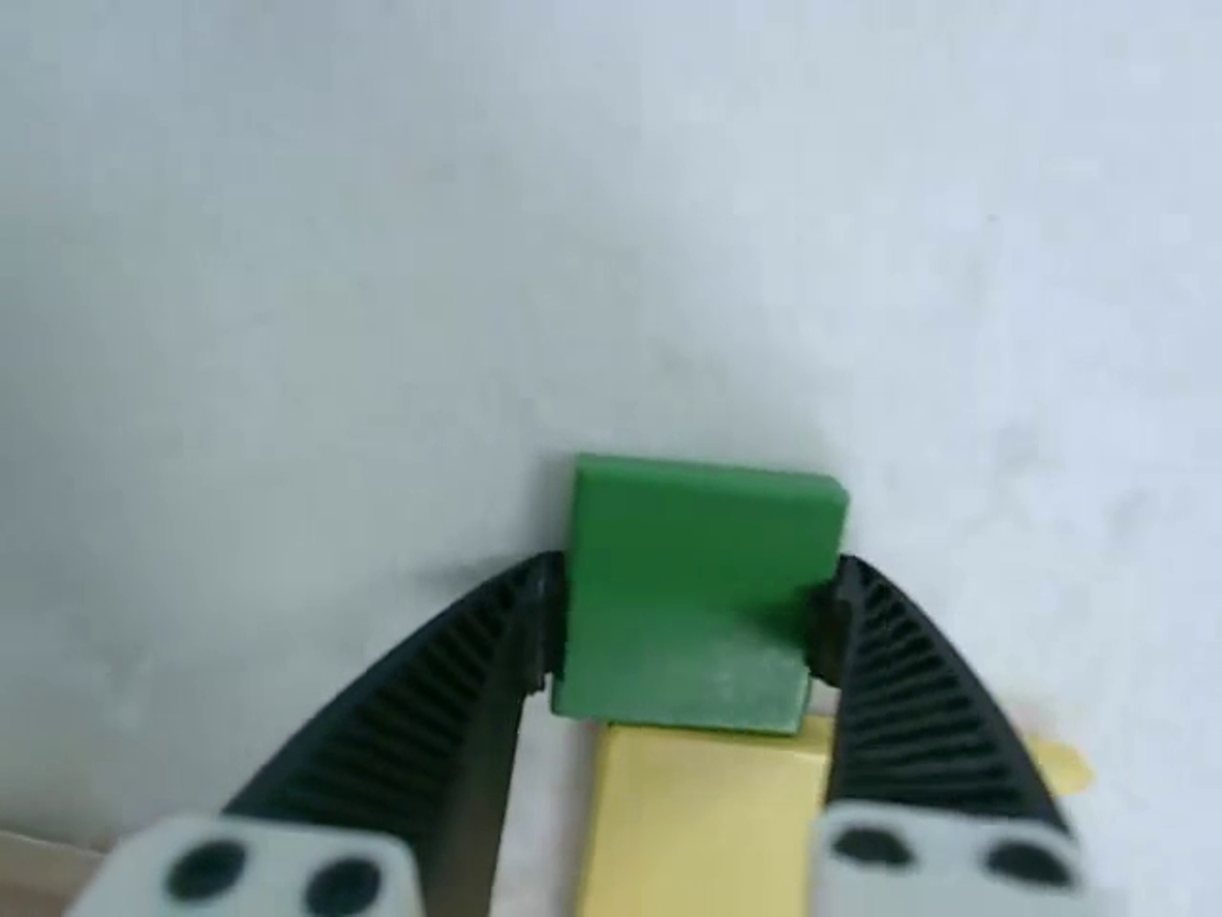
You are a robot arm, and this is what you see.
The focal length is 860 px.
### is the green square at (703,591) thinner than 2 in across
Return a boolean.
true

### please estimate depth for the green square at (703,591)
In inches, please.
4.9 in

